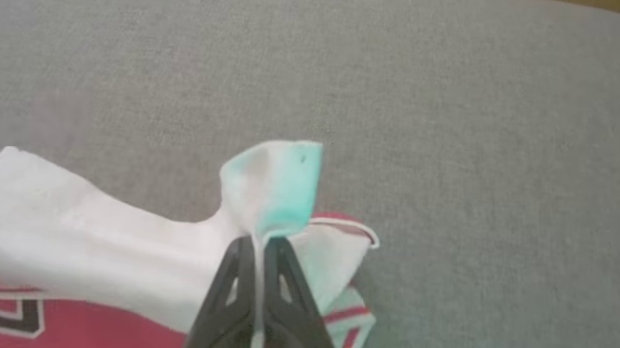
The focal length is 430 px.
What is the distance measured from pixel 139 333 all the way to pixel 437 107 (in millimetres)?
199

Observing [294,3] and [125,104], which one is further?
[294,3]

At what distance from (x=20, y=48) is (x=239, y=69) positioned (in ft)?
0.476

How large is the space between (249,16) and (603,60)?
0.755ft

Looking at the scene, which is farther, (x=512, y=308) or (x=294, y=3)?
(x=294, y=3)

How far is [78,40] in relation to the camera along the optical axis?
10.58 inches

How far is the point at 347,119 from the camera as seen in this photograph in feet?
0.809

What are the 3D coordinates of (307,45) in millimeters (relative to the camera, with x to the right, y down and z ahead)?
(-3, -81, 280)

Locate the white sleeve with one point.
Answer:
(61, 240)

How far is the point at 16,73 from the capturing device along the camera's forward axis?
9.74 inches

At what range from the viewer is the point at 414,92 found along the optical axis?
264 millimetres

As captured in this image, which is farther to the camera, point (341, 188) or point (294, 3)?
point (294, 3)

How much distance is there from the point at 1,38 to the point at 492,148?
0.313m

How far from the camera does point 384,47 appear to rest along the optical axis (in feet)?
0.935

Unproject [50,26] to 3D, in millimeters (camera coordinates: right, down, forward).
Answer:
(-175, -101, 276)

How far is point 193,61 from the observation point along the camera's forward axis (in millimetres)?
263

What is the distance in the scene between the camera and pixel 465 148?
0.244m

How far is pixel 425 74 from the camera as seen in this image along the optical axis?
27.3 cm
